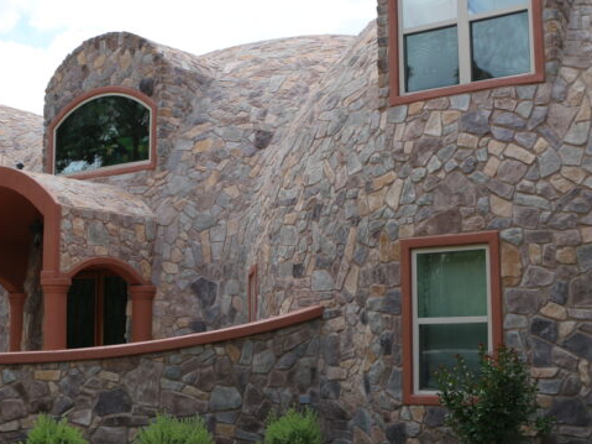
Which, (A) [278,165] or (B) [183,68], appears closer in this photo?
(A) [278,165]

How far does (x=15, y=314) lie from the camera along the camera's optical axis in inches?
770

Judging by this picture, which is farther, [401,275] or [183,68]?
[183,68]

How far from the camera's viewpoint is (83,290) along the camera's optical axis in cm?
1894

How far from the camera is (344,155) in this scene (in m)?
13.1

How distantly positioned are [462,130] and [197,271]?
6.81m

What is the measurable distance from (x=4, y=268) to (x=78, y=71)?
4.17 metres

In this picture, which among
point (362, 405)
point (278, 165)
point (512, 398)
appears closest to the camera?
point (512, 398)

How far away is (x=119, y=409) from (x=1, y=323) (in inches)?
409

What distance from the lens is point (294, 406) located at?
493 inches

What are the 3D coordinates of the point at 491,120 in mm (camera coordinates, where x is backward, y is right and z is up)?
(-11840, 2261, 1183)

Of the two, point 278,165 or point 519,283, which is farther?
point 278,165

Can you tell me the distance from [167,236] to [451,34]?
708 cm

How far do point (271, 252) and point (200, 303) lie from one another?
3469 millimetres

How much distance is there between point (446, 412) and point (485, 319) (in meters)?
1.14

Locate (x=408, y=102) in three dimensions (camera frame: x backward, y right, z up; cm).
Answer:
(-1245, 138, 148)

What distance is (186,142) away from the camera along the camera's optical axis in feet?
59.8

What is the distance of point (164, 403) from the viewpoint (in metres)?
11.5

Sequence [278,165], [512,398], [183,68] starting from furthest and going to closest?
1. [183,68]
2. [278,165]
3. [512,398]

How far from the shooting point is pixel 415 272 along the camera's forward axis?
39.4 feet

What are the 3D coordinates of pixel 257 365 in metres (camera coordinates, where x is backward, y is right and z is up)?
(-12.21, -0.48, -1.76)

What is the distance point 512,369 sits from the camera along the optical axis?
1042 cm

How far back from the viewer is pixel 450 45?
12.4m
